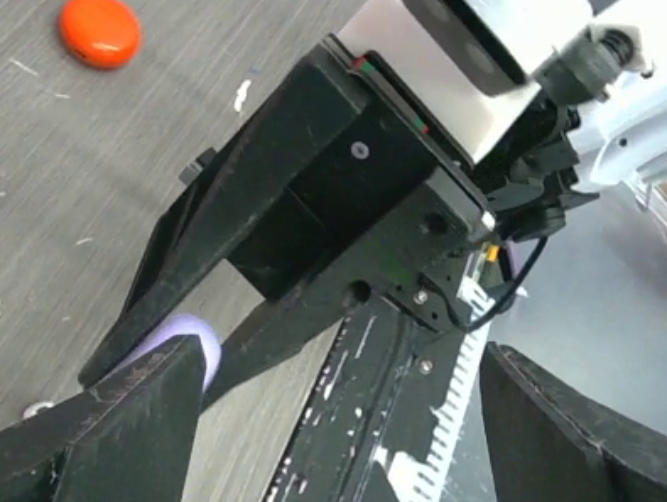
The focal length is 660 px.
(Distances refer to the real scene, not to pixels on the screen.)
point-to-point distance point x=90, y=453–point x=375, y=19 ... 15.4 cm
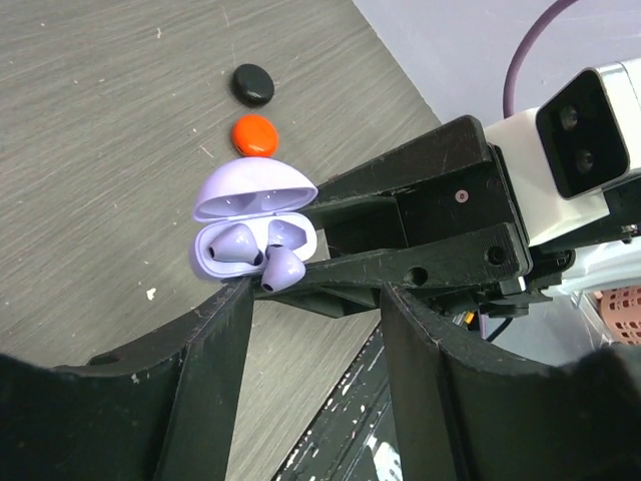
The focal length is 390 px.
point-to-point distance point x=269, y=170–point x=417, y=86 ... 58.3 cm
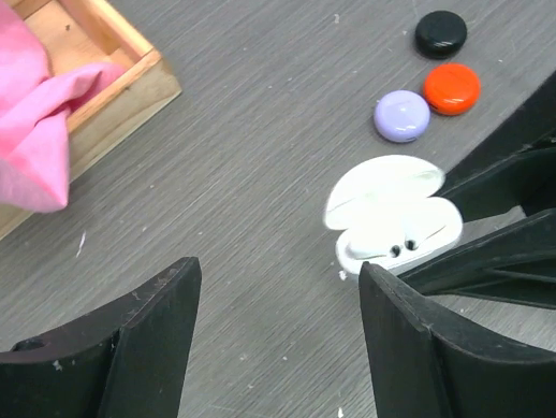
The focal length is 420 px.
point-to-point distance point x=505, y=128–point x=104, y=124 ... 34.3 cm
